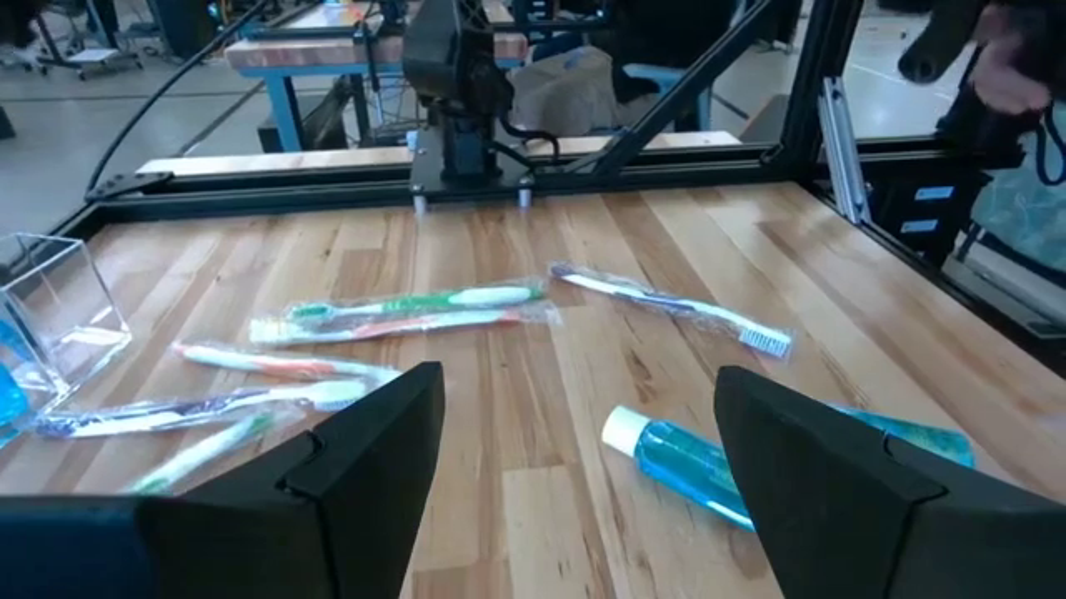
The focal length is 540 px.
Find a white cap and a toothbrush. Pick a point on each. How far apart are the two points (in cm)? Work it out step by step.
White cap: at (623, 426), depth ≈ 28.8 cm
Toothbrush: at (760, 338), depth ≈ 36.7 cm
Difference across the image ≈ 11.4 cm
Depth difference = 36.7 − 28.8 = 7.9 cm
Distance = √(difference across the image² + depth difference²) = √(11.4² + 7.9²) = 13.9 cm
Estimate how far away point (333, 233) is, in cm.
50.8
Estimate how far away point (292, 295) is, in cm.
42.2
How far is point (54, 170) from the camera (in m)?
2.710
